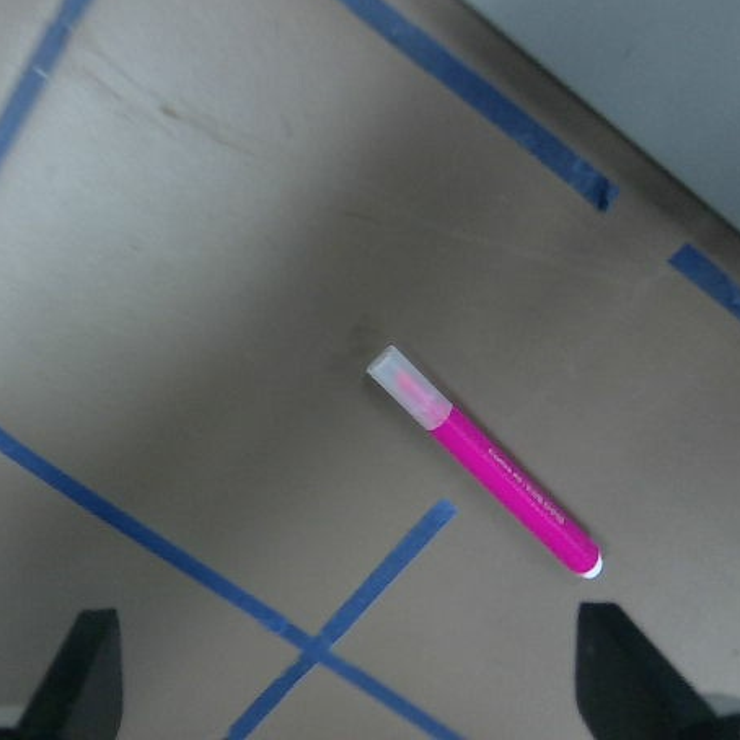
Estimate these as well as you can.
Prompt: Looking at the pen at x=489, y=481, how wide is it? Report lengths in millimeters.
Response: 17 mm

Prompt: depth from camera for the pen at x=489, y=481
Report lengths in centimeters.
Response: 31.8 cm

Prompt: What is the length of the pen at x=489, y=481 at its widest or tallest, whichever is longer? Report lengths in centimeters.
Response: 13.7 cm

